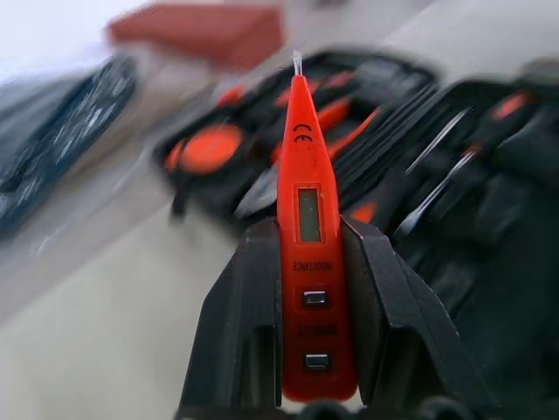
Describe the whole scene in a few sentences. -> A slim red-orange tester with a metal tip is gripped between two black jaws in the foreground. Behind it, out of focus, an open black tool case holds black and orange tools on a pale surface. A dark item that seems to be in clear plastic lies on the left, and a reddish block-shaped object is at the top.
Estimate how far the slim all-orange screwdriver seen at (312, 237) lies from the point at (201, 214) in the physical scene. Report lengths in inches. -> 6.5 inches.
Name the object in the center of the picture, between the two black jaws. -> It is a red-orange voltage tester with a small display and two buttons.
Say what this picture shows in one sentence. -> A black gripper holds a red-orange pen-shaped electrical tester upright in front of a blurry open tool kit.
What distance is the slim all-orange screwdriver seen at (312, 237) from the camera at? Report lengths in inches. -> 3.3 inches.
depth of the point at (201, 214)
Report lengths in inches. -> 9.4 inches.
